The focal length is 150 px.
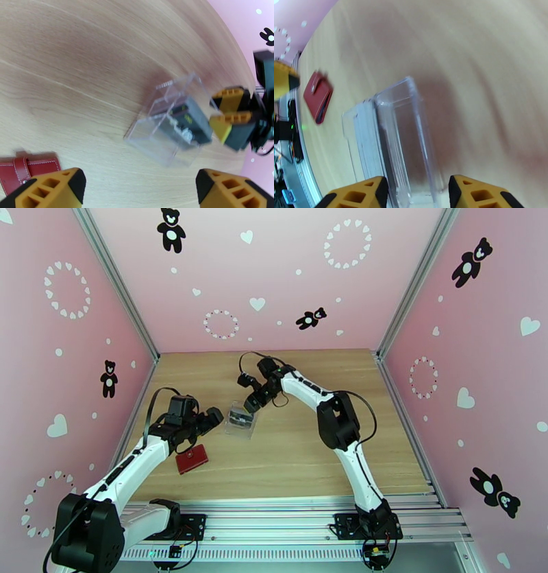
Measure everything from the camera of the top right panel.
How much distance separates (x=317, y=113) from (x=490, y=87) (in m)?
0.27

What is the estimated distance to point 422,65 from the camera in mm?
162

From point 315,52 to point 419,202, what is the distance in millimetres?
398

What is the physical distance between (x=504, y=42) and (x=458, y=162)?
0.13m

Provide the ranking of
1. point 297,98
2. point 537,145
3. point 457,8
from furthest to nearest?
1. point 297,98
2. point 457,8
3. point 537,145

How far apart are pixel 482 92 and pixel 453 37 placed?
6.8 cm

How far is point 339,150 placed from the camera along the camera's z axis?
0.725 ft

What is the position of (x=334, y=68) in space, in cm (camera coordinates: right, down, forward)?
(-14.3, -6.7, 25.1)

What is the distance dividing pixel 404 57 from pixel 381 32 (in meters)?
0.07

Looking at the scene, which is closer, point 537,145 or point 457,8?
point 537,145

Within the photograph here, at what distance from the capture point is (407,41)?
17.5cm

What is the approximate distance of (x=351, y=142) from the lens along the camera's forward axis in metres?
0.21

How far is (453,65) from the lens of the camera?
14.5cm

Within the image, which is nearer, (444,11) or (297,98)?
(444,11)

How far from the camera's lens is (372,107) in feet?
0.41

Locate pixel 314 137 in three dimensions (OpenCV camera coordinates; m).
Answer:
(-0.210, 0.072, 0.272)

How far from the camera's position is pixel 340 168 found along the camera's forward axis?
0.718ft

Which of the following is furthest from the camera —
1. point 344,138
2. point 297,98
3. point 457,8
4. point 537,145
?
point 297,98

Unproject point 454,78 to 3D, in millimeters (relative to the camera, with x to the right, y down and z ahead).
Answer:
(42, -25, 144)

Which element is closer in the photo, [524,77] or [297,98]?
[524,77]

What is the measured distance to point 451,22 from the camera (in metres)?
0.15

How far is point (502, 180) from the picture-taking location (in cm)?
10.9

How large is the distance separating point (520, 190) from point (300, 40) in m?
0.70
